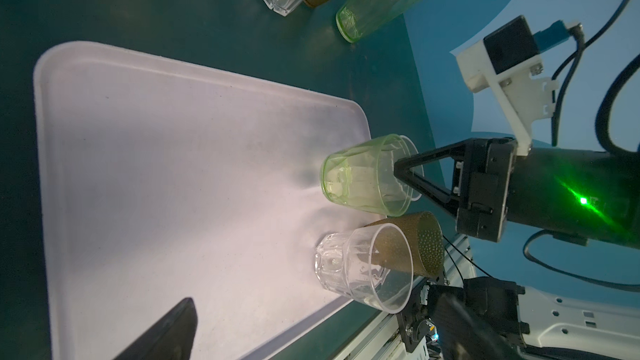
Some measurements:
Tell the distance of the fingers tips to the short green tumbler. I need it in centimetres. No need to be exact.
15 cm
